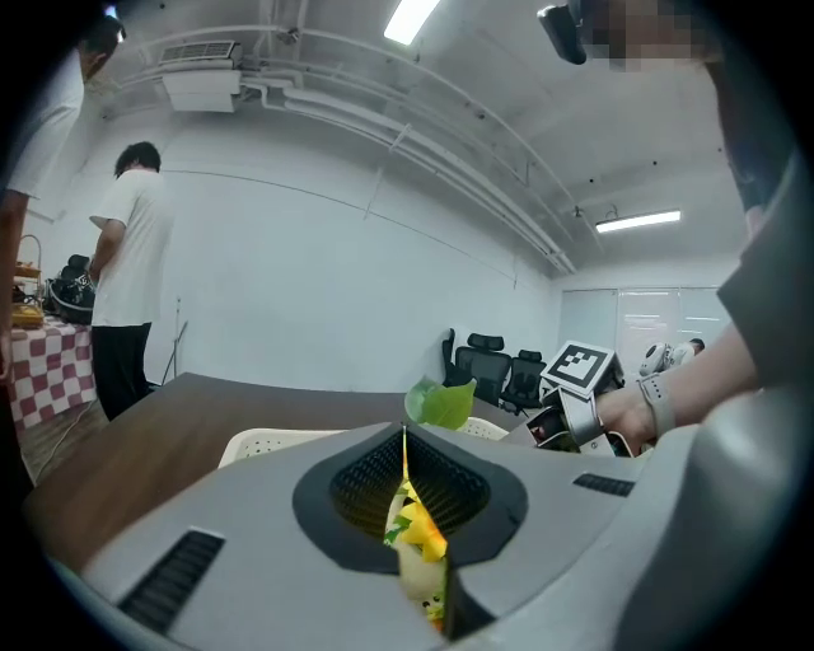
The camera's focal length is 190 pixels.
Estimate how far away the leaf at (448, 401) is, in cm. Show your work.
Real size ~ 5.6 cm
Edge pixels: (425, 397), (473, 407)
Apparent size = sqrt((473 - 425)**2 + (407 - 397)**2) = 49 px
Distance = focal length * real size / apparent size = 190 * 5.6 / 49 = 21.7 cm
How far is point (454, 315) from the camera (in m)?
2.179
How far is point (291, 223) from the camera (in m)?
1.417
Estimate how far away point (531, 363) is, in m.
2.328
